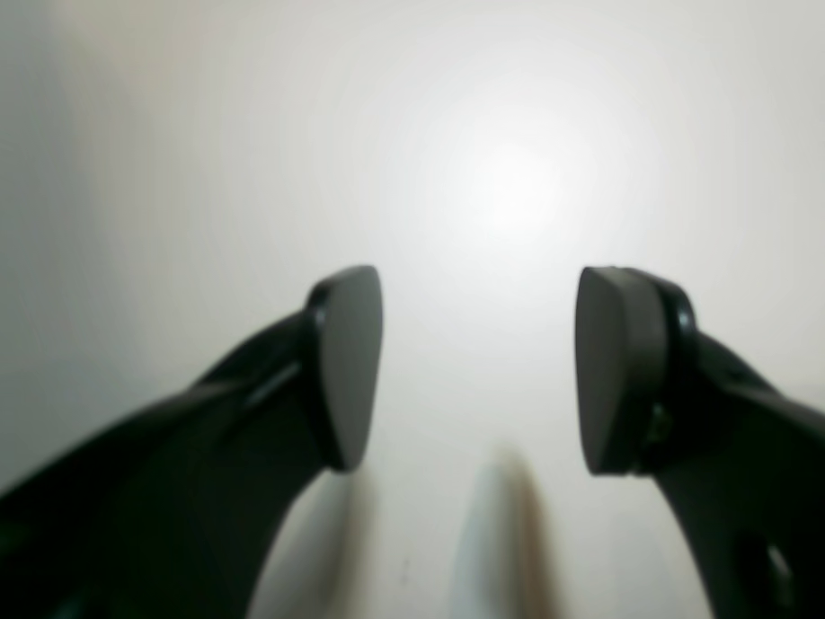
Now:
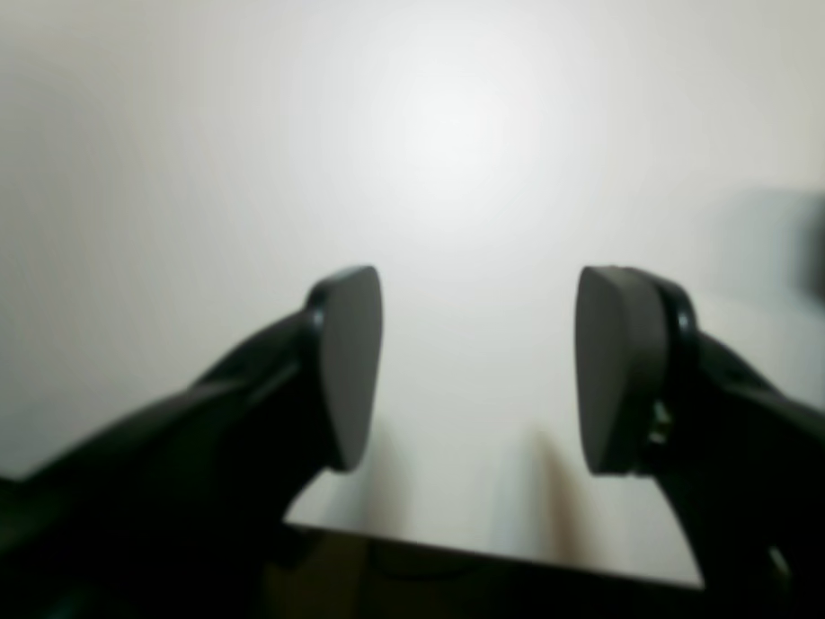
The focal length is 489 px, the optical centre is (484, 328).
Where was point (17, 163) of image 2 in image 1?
[196, 285]
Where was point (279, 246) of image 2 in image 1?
[420, 398]
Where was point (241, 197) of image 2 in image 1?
[390, 344]
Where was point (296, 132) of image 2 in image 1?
[449, 290]
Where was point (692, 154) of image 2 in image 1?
out of view
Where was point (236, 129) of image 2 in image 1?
[395, 281]
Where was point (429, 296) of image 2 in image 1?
[555, 469]
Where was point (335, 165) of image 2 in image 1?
[481, 327]
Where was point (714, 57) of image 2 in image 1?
out of view
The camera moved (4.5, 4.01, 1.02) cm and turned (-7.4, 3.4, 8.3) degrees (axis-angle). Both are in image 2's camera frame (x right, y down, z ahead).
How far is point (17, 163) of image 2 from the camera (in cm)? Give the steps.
Same point in image 1: (196, 285)
Lens distortion: too large to triangulate
Depth ≈ 19.2 cm
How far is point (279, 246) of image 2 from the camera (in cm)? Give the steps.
Same point in image 1: (420, 398)
Lens distortion: small
Without the rotation = (420, 398) rotated by (7.4, -3.4, -8.3) degrees = (397, 345)
Parallax in x = 397 - 279 = 118 px
Pixels from centre = 397 - 484 = -87 px
Depth = (focal length · move right - pixels from centre · move ahead) / parallax = (489 · 4.5 - (-87) · 1.02) / 118 = (2200.5 - (-88.74)) / 118 = 2289.24 / 118 = 19.4 cm
